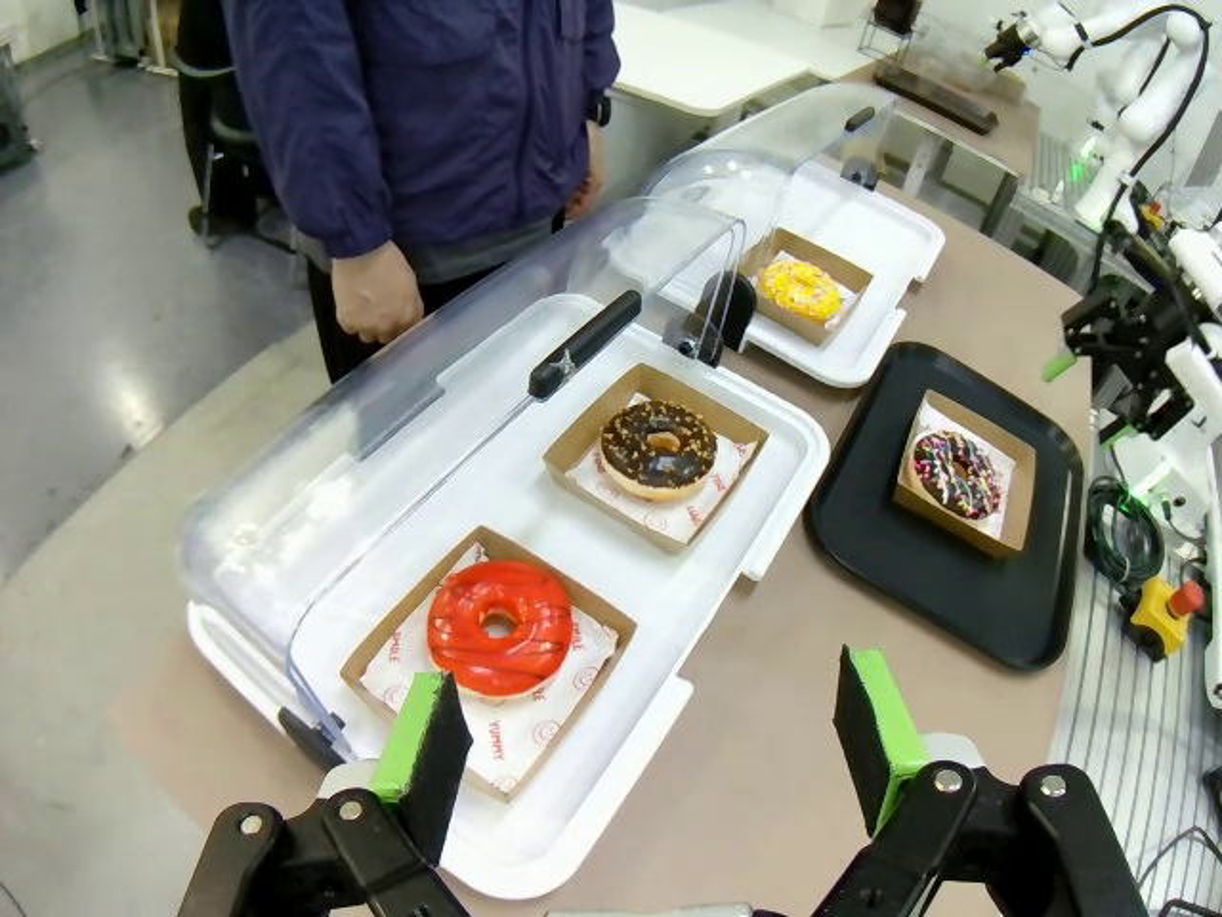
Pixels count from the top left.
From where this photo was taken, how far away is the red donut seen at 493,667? 16.0in.
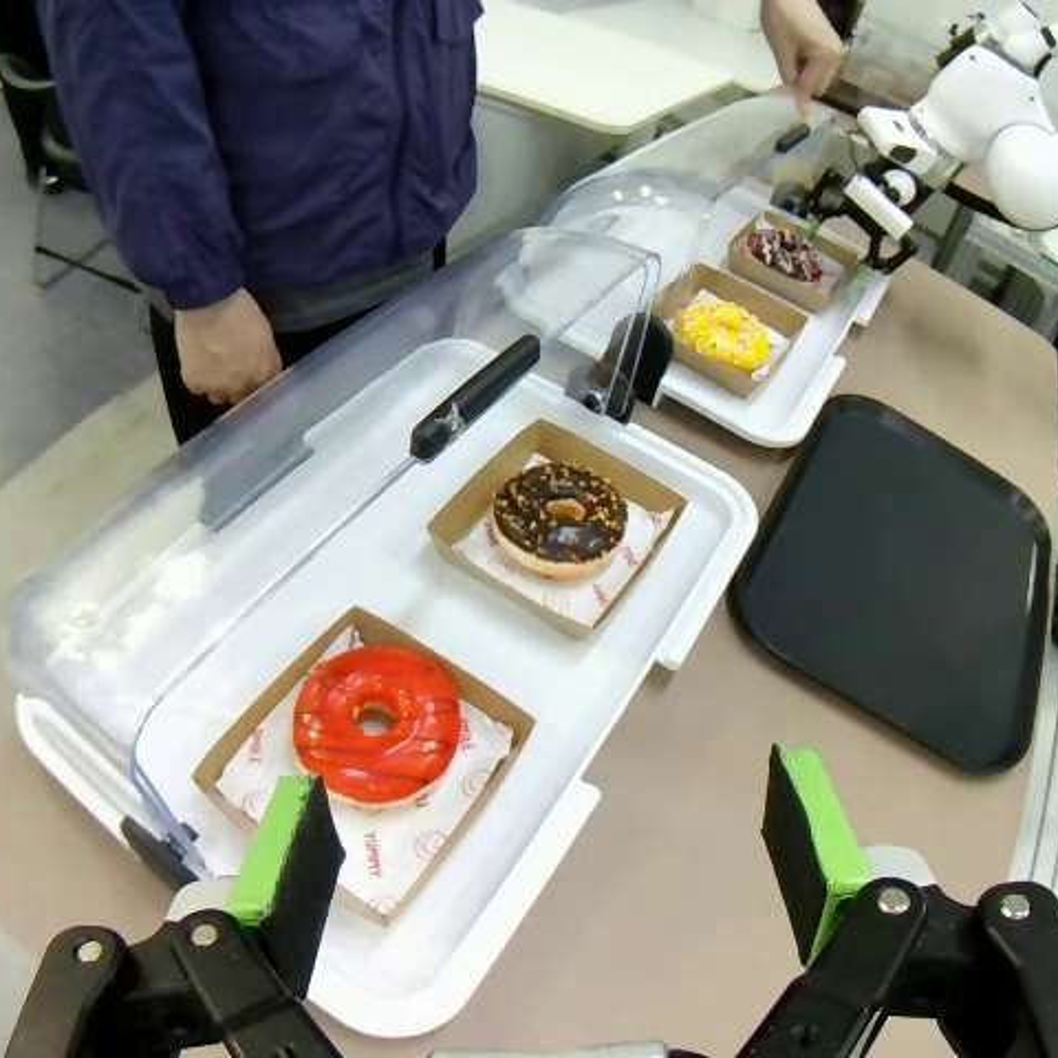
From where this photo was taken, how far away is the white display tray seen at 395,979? 14.4in.
